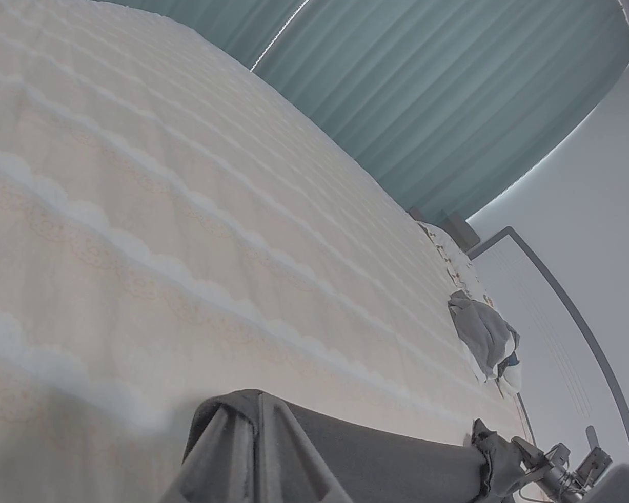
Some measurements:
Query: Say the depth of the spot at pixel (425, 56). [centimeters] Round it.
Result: Its depth is about 126 cm.
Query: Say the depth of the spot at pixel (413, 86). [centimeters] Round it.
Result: Its depth is about 137 cm.
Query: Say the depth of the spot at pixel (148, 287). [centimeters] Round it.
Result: Its depth is about 12 cm.
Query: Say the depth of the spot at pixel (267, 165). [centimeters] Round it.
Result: Its depth is about 34 cm.
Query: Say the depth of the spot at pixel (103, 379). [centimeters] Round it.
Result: Its depth is about 8 cm.
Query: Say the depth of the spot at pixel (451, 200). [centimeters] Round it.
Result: Its depth is about 184 cm.
